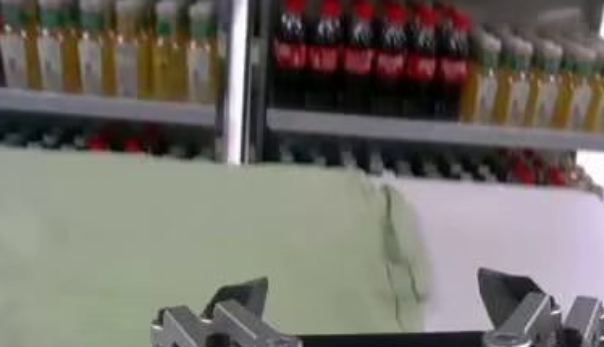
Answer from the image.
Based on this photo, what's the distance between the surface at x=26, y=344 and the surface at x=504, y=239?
466 mm

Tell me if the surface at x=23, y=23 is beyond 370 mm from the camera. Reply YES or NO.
YES

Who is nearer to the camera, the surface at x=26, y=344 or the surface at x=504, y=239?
the surface at x=26, y=344

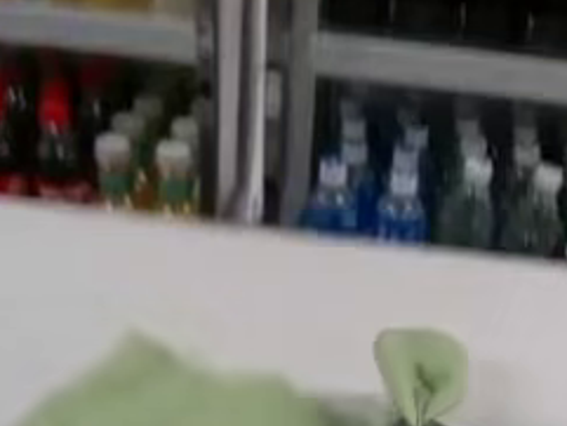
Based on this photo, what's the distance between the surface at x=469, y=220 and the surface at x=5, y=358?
696 mm

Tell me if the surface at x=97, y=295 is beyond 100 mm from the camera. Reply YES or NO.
YES

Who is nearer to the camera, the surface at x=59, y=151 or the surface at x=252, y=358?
the surface at x=252, y=358

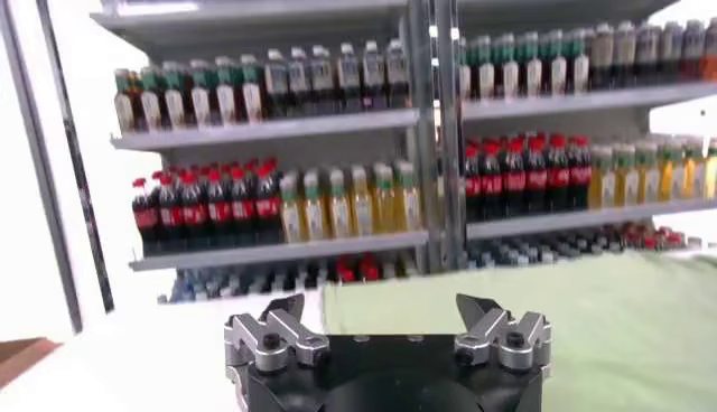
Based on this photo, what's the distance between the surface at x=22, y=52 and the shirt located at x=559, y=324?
2141 mm

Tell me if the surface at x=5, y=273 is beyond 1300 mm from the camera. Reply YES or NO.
YES

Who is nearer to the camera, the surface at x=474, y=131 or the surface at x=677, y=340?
the surface at x=677, y=340

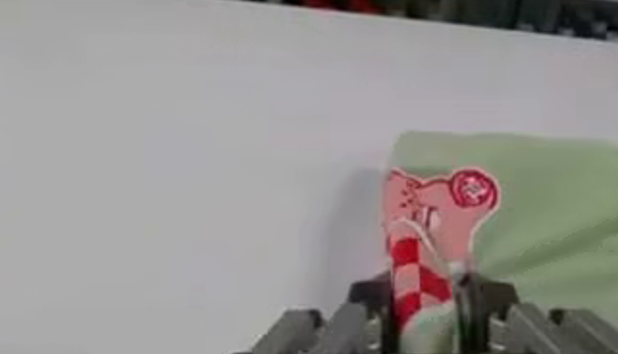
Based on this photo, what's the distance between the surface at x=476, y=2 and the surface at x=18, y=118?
882 mm

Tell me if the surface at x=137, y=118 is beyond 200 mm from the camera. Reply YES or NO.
YES

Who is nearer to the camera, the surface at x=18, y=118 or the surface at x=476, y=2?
the surface at x=18, y=118

